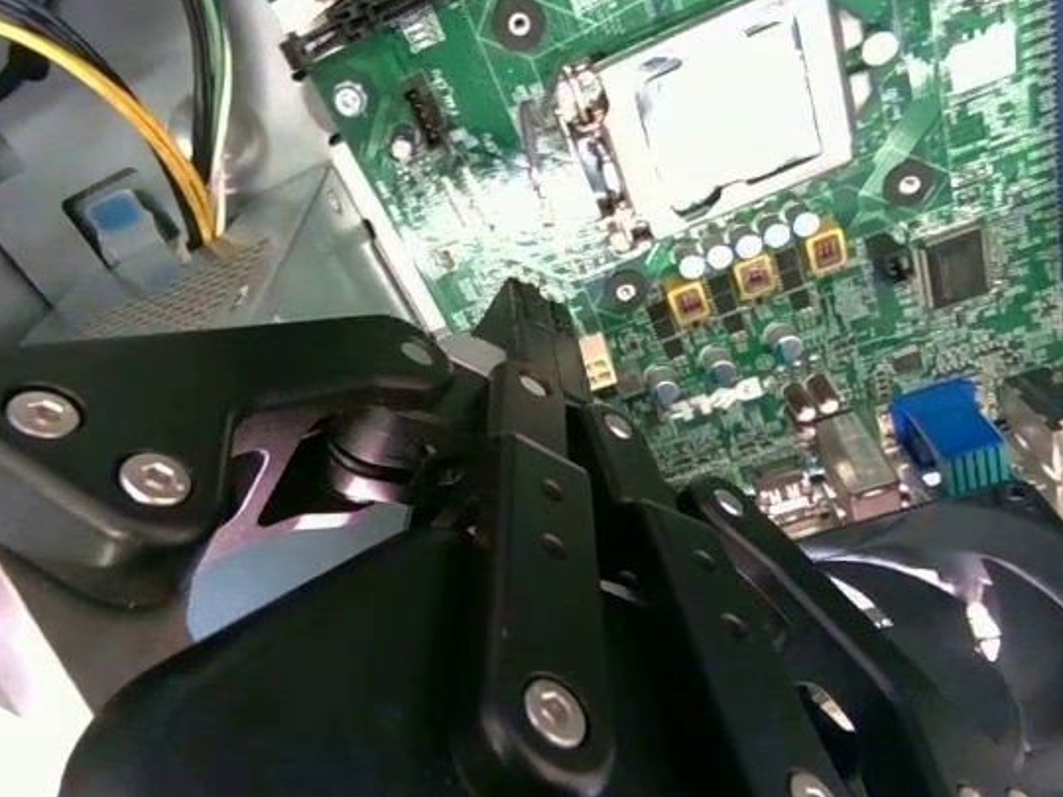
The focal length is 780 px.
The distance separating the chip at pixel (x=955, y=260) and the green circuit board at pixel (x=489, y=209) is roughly 13 centimeters.
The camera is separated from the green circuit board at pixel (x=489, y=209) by 20 centimeters.
